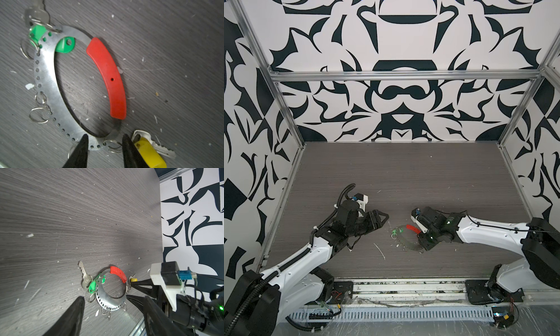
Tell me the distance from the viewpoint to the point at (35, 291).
125 millimeters
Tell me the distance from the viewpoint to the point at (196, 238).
584 millimeters
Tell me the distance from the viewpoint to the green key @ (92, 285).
192 millimeters
